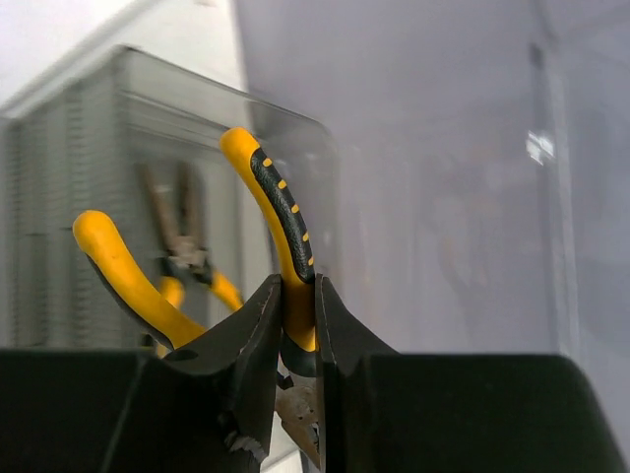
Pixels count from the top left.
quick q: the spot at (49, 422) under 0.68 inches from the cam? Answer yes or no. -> No
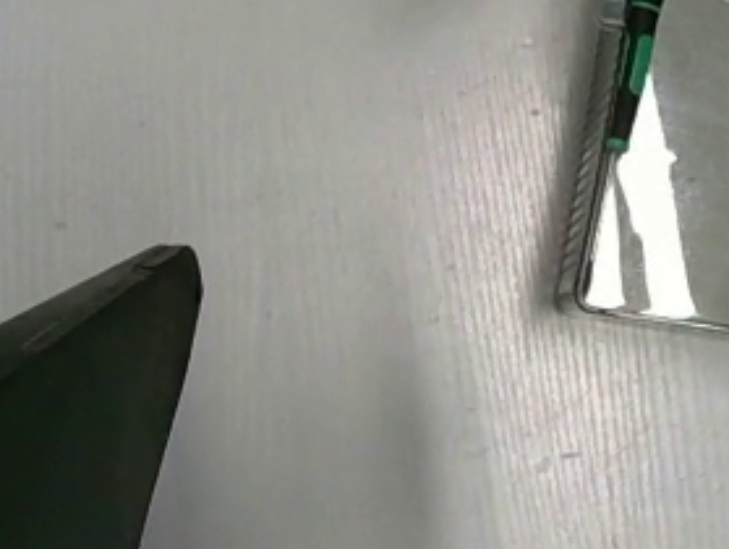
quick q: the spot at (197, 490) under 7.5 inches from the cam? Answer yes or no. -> No
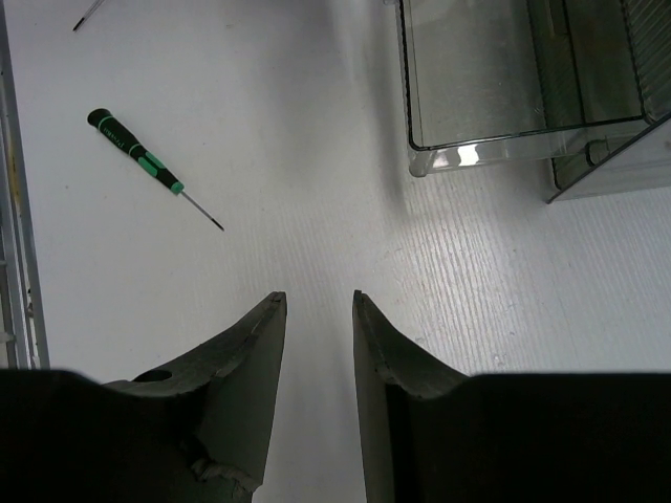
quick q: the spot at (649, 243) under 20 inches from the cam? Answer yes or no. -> Yes
